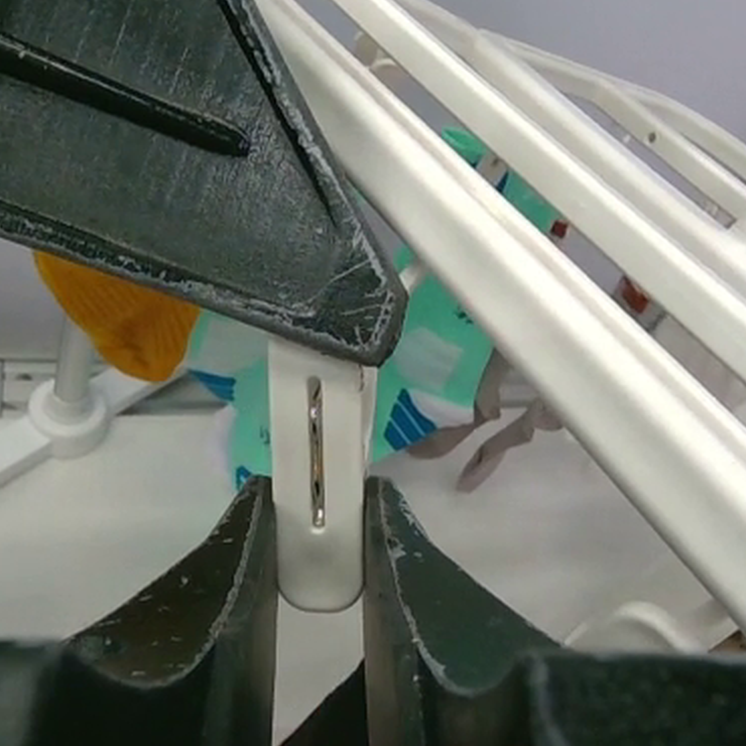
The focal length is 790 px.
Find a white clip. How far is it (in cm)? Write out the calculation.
Pixel: (319, 573)
Edge pixels: (322, 355), (322, 611)
Apparent size = 611 - 355 = 256 px
Actual size ~ 4.2 cm
Depth = focal length * actual size / apparent size = 790 * 4.2 / 256 = 13.0 cm
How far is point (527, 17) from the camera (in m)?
0.548
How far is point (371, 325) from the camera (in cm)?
11.8
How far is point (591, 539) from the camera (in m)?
0.688
